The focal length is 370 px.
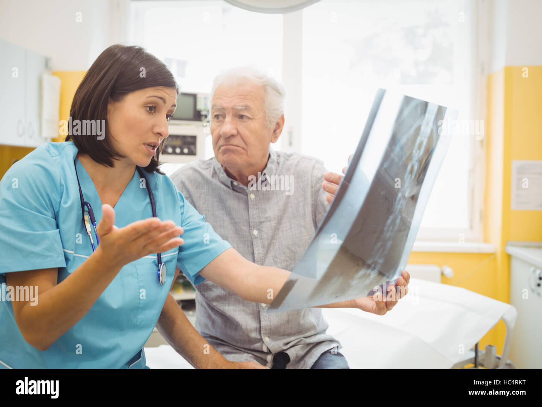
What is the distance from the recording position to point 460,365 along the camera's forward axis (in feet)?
4.47

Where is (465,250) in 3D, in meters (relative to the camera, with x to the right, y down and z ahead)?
(1.20, 0.29, 2.28)

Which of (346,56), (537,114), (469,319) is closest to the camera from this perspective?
(469,319)

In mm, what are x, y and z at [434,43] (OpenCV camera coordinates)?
(1106, -1081, 2495)

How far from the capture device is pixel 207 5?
2.62 m

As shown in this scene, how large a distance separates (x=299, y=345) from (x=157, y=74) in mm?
815

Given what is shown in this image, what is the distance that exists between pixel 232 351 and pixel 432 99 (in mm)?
2143

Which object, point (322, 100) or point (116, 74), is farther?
point (322, 100)

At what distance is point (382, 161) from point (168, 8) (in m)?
2.61

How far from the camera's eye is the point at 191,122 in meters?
2.16

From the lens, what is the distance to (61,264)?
0.62m

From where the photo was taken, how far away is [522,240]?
6.97 feet

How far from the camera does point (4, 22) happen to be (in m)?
2.26

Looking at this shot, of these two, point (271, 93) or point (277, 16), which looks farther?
point (277, 16)

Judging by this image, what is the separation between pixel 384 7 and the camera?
250 centimetres

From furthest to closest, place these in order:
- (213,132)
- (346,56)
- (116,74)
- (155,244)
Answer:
(346,56) > (213,132) > (116,74) > (155,244)

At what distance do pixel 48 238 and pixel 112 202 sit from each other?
0.56 ft

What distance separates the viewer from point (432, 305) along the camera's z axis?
1532 mm

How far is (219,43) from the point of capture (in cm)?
265

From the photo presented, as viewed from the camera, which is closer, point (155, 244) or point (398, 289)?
point (155, 244)

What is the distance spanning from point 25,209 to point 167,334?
1.68 feet

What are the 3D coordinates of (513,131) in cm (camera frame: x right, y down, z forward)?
(143, -42, 217)

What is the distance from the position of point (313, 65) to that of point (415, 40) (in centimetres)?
70
